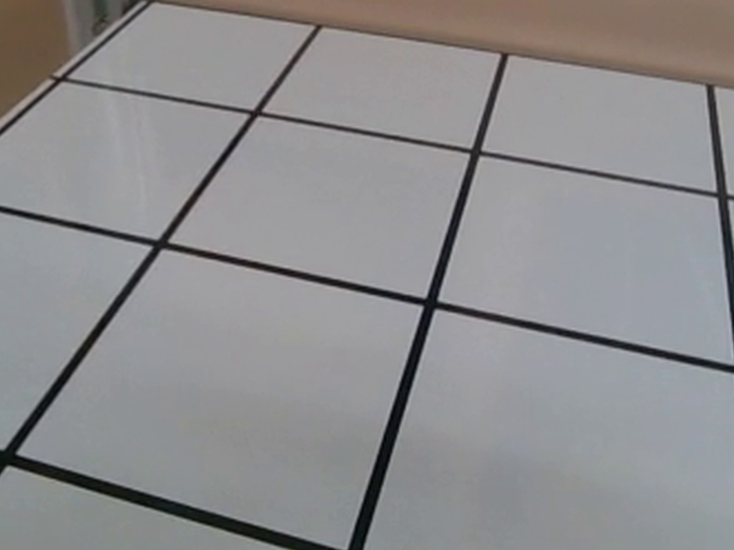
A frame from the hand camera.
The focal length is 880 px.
What's the depth to pixel (715, 342) in centimeters? Tell me briefly. Answer: I'd say 29.3 centimeters.
What's the depth to pixel (58, 54) in centimeters? Tell me briefly. Answer: I'd say 46.8 centimeters.
What's the depth to pixel (169, 109) in centimeters? Tell me briefly. Answer: I'd say 39.2 centimeters.
What's the depth to pixel (271, 451) in centimeters? Tell me briefly. Answer: I'd say 24.9 centimeters.
What's the depth to pixel (446, 100) in centimeters? Tell me briefly. Answer: I'd say 40.8 centimeters.
What's the depth to pixel (557, 302) in centimeters? Tell me briefly. Answer: I'd say 30.5 centimeters.
Compute the depth of pixel (500, 185) in camera coordinates. Measure in centimeters. Tell me briefly. Answer: About 35.8 centimeters.
